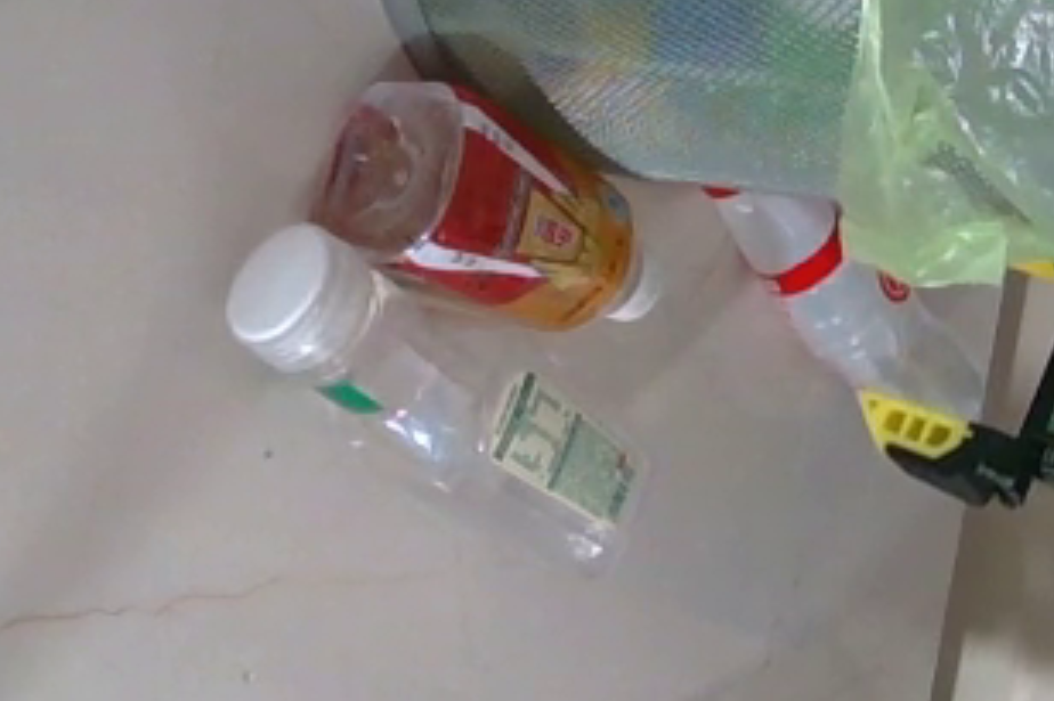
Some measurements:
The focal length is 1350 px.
**Question:** Which direction, left or right, would a camera pan that heads toward the white cap at column 309, row 288?
**Answer:** left

**Question:** If I pad the canvas so the white cap at column 309, row 288 ends up centred, which side needs the extra padding, right or left?
**Answer:** left

